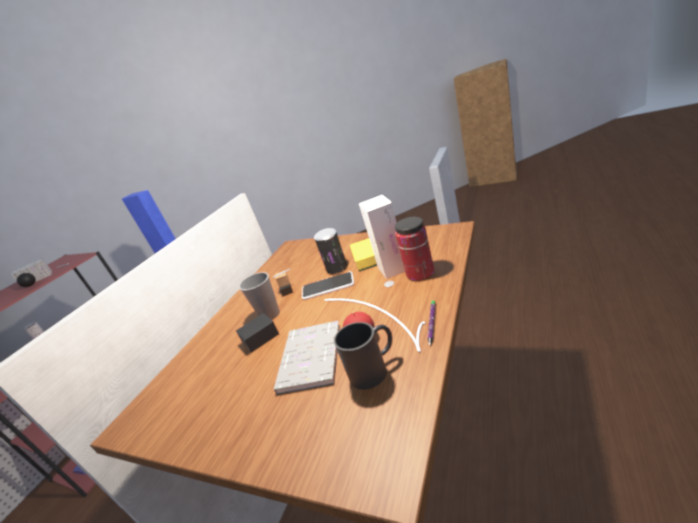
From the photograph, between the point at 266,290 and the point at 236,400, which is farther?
the point at 266,290

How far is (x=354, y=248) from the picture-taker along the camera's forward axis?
1.120m

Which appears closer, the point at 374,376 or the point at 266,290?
the point at 374,376

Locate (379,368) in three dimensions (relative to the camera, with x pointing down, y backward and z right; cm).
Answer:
(19.4, -68.5, 5.5)

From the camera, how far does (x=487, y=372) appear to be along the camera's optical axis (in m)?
1.772

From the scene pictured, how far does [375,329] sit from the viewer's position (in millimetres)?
698

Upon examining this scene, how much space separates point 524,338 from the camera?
188.3 centimetres

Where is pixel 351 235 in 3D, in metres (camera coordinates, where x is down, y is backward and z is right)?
(-0.089, -1.304, 0.008)

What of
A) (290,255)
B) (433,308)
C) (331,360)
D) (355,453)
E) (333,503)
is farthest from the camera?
(290,255)

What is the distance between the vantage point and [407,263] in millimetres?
930

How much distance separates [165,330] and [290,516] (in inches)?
36.60

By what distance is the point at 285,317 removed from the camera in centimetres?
97.8

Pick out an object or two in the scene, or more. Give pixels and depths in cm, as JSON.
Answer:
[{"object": "book", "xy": [308, 358], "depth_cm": 79.0}, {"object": "box", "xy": [383, 234], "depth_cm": 94.2}, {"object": "pen", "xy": [431, 322], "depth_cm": 78.5}, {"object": "jar", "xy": [414, 248], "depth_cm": 89.7}]

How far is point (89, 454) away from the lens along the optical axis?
867 mm

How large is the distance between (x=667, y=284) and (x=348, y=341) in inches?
79.13

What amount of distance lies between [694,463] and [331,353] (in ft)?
4.350

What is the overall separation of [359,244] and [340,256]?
8.7 cm

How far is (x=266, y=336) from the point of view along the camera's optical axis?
90.2 centimetres
